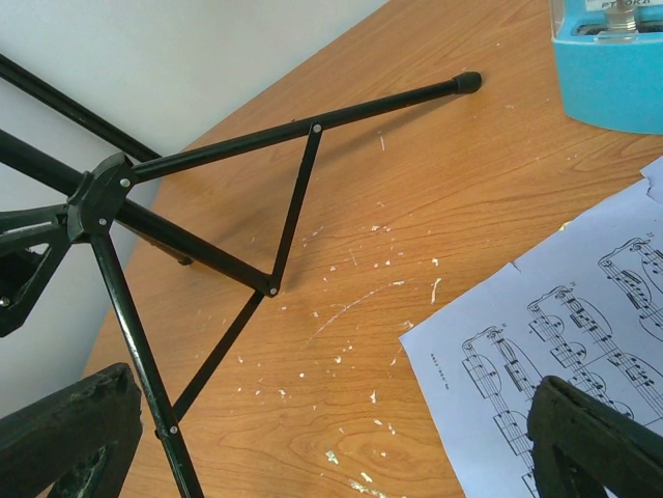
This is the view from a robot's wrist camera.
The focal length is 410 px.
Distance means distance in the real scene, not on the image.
pixel (505, 348) to pixel (623, 224) dist ... 97mm
pixel (329, 307) distance to camera ... 369mm
closer: pixel (199, 426) or pixel (120, 80) ... pixel (199, 426)
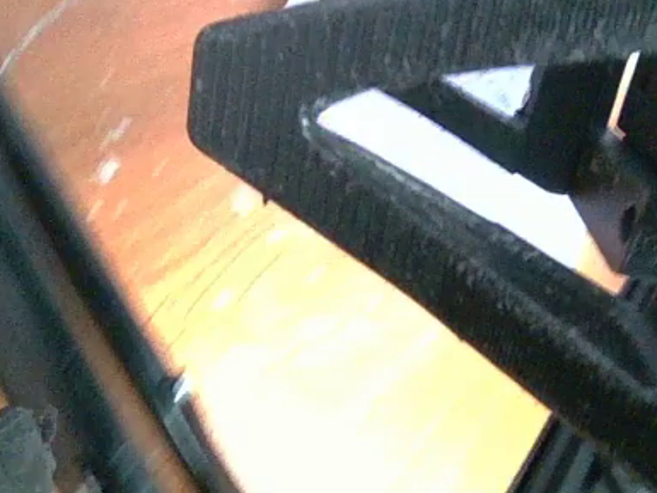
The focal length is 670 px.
pixel (338, 94) to pixel (227, 432) dist ... 164mm
pixel (21, 444) distance to camera ... 91mm
closer: pixel (132, 440) or pixel (338, 50) ... pixel (338, 50)
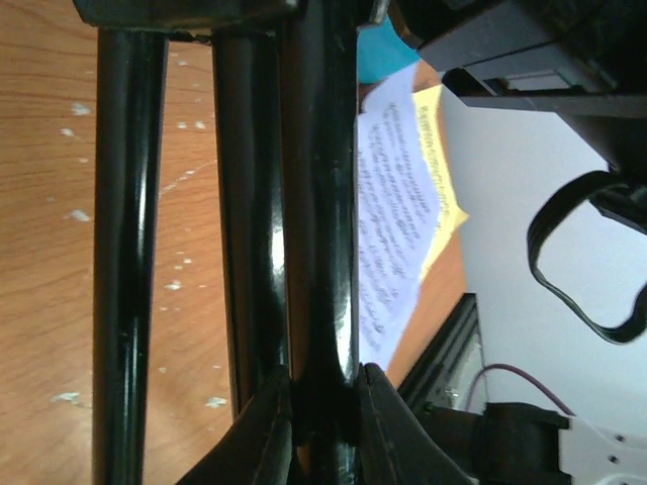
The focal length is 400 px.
pixel (559, 440) to pixel (92, 93) dist ... 431mm
pixel (187, 147) distance to camera ... 216mm
closer: pixel (92, 93) or pixel (23, 364) ... pixel (23, 364)
